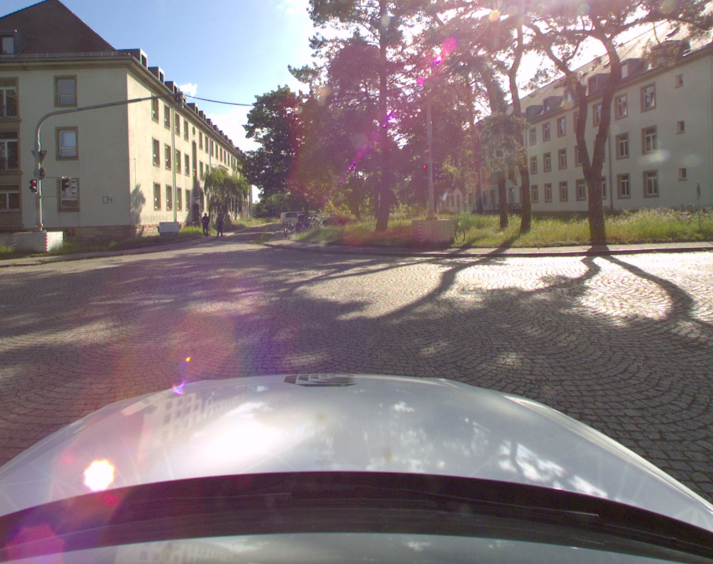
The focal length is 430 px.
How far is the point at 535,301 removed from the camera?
7.36 metres

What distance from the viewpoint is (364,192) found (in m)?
63.4

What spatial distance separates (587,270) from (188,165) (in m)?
39.2

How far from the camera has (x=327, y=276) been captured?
10209 millimetres

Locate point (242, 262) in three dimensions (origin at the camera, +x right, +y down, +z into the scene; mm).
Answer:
(-3700, -614, 13478)

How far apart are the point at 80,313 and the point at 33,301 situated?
192 cm

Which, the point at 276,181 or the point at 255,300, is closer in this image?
the point at 255,300

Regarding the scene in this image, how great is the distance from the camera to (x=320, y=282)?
9.48 m

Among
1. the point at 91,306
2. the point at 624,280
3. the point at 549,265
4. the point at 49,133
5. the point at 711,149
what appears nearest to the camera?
the point at 91,306

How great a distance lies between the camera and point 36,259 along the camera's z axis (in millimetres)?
16718

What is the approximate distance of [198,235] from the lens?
31.3 m

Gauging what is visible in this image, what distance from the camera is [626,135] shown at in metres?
40.6

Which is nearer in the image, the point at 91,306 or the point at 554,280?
the point at 91,306

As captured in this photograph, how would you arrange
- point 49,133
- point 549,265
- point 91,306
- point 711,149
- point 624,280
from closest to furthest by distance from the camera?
point 91,306, point 624,280, point 549,265, point 49,133, point 711,149

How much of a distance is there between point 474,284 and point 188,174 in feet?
127

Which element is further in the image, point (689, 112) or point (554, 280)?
point (689, 112)

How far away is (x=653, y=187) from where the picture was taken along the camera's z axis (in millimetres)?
37867

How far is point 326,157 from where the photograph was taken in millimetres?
20551

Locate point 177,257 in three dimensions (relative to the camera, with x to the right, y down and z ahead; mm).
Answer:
(-6880, -892, 15812)

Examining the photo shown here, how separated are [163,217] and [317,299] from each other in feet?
99.6

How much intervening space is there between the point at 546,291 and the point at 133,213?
27.2 m

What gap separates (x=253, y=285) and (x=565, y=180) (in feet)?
155

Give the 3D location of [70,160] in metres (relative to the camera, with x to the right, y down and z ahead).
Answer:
(-19.17, -7.81, 25.93)
